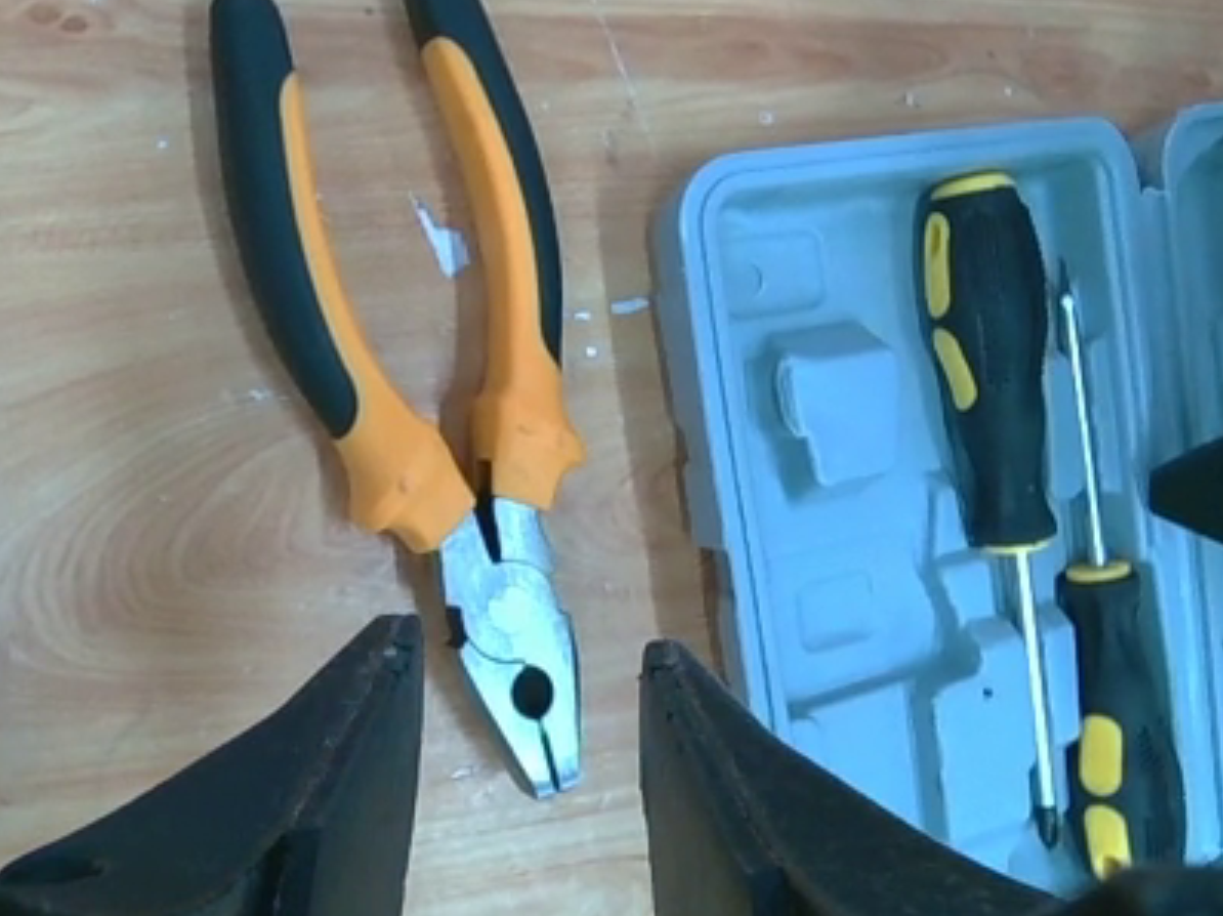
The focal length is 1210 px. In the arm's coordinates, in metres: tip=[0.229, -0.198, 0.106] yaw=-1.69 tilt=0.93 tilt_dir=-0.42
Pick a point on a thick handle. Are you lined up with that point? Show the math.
Thick handle: at (407, 484)
Going straight down, the gripper lands at: (357, 600)
Offset right in the image ≈ 0.003 m
Offset up in the image ≈ 0.023 m
Image right, in the arm's axes = (cos(yaw), sin(yaw)) = (cos(-1.69), sin(-1.69)) = (-0.119, -0.993)
Image up, in the arm's axes = (-sin(yaw), cos(yaw)) = (0.993, -0.119)
Move = offset right * image right + offset up * image up = 0.003 * (-0.119, -0.993) + 0.023 * (0.993, -0.119) = (0.022, -0.006) m
Target = tip + move = (0.229, -0.198) + (0.022, -0.006) = (0.251, -0.204) m
Distance to move = sqrt(0.022^2 + (-0.006)^2) = 0.023 m
Lined up (within 0.02 m)? 0.023 >= 0.02, so no
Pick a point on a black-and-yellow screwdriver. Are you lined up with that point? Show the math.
Black-and-yellow screwdriver: at (981, 244)
Going straight down, the gripper lands at: (357, 600)
Offset right in the image ≈ 0.128 m
Offset up in the image ≈ 0.078 m
Image right, in the arm's axes = (cos(yaw), sin(yaw)) = (cos(-1.69), sin(-1.69)) = (-0.119, -0.993)
Image up, in the arm's axes = (-sin(yaw), cos(yaw)) = (0.993, -0.119)
Move = offset right * image right + offset up * image up = 0.128 * (-0.119, -0.993) + 0.078 * (0.993, -0.119) = (0.062, -0.136) m
Target = tip + move = (0.229, -0.198) + (0.062, -0.136) = (0.291, -0.334) m
Distance to move = sqrt(0.062^2 + (-0.136)^2) = 0.149 m
Lined up (within 0.02 m)? 0.149 >= 0.02, so no
